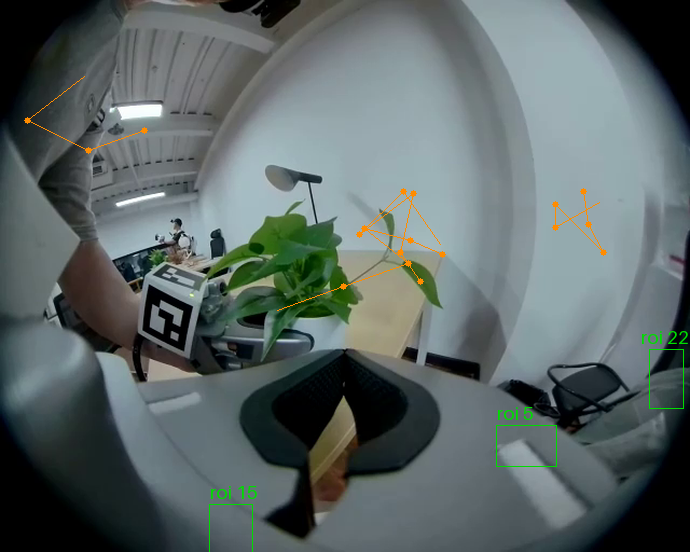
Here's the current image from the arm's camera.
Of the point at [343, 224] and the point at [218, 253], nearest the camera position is the point at [343, 224].
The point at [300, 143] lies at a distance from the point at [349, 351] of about 53 in.
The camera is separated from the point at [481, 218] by 22 in.
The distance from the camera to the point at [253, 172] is 56 in.
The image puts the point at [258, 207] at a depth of 61 in.
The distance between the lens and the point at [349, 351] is 4 in.
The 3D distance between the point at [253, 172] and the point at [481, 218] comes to 77 in.
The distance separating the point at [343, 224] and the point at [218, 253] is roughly 113 in.
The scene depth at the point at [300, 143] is 39 in.
